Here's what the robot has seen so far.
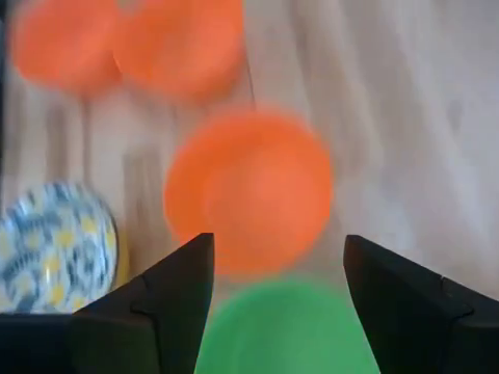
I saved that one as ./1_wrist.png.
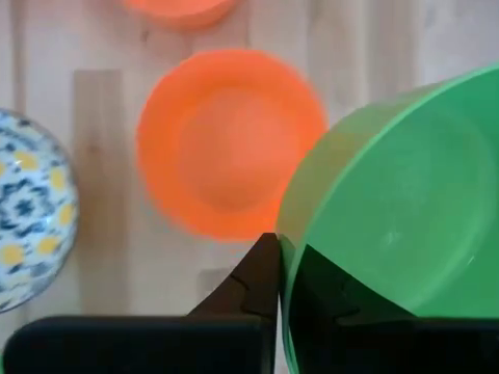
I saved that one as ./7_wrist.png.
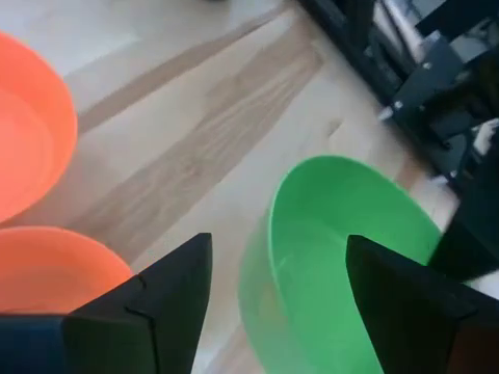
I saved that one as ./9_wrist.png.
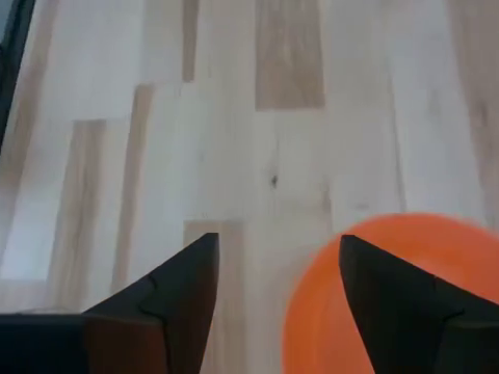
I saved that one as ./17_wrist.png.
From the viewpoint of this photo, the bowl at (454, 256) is 170 mm away.
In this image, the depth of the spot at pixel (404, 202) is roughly 199 mm.
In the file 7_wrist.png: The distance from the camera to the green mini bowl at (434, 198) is 136 mm.
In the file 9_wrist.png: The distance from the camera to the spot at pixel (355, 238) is 103 mm.
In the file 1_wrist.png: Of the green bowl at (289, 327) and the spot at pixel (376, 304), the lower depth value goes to the spot at pixel (376, 304).
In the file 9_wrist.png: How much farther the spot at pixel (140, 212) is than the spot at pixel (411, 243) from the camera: 53 mm.
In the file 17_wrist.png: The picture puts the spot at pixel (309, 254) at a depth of 196 mm.
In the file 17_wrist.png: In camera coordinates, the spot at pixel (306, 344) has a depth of 177 mm.
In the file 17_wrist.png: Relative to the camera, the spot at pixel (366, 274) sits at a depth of 86 mm.
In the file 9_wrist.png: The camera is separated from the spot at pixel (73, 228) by 215 mm.
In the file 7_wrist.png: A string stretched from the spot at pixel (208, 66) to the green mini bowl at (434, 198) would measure 150 mm.
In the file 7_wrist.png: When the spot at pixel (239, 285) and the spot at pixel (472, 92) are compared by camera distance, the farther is the spot at pixel (472, 92).
